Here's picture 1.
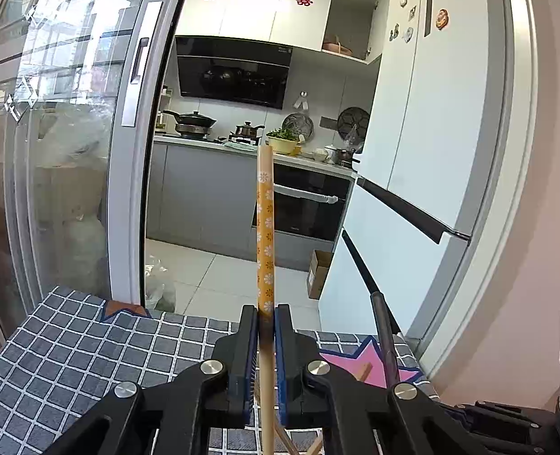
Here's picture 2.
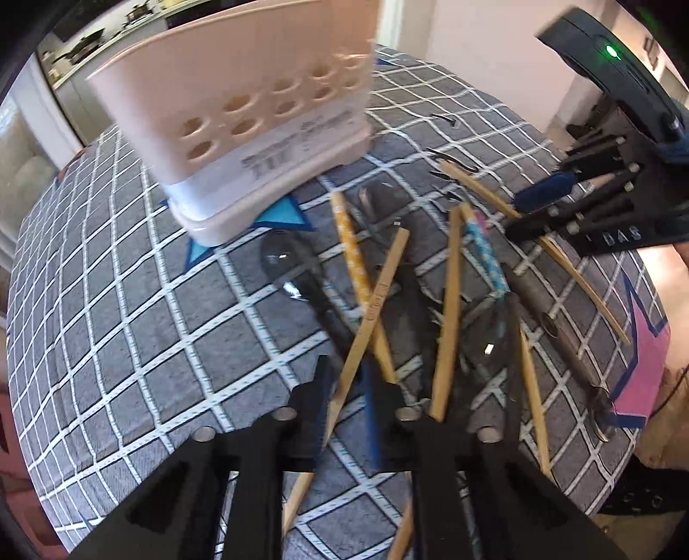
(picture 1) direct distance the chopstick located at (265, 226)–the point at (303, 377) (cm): 8
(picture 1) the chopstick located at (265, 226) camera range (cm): 14
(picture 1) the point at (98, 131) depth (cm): 39
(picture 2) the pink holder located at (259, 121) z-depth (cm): 11
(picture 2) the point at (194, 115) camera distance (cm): 8
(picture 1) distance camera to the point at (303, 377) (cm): 7
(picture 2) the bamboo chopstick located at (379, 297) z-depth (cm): 13
